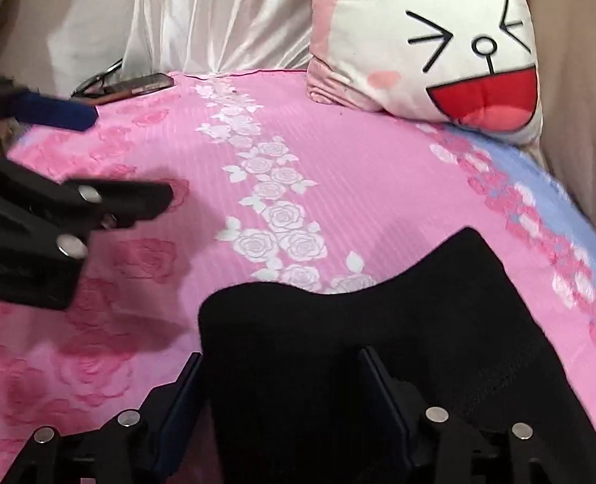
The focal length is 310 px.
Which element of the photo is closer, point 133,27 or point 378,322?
point 378,322

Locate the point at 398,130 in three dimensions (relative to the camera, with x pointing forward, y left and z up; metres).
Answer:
(0.335, -0.117, 0.132)

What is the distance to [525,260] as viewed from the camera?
21.2cm

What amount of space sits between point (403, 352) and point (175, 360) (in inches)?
3.78

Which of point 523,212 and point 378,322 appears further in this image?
point 523,212

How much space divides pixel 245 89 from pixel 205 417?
373 mm

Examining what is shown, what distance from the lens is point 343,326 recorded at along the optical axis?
0.419 ft

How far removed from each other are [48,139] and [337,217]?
0.291 metres

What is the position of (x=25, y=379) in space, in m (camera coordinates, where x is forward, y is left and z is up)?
(0.089, 0.122, -0.058)

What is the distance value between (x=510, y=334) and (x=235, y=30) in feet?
1.624

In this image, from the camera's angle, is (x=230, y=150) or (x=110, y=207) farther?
(x=230, y=150)

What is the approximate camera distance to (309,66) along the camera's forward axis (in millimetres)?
379

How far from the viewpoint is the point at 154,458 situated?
0.055 metres

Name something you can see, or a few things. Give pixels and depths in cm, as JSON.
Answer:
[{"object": "black pants", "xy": [333, 311], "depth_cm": 13.3}, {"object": "pink rose-print bed sheet", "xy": [283, 114], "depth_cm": 30.7}]

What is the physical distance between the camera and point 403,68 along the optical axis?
1.036 ft

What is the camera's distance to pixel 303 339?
0.121 m

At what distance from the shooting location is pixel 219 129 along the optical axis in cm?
26.3

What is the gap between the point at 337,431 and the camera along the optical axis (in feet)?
0.319
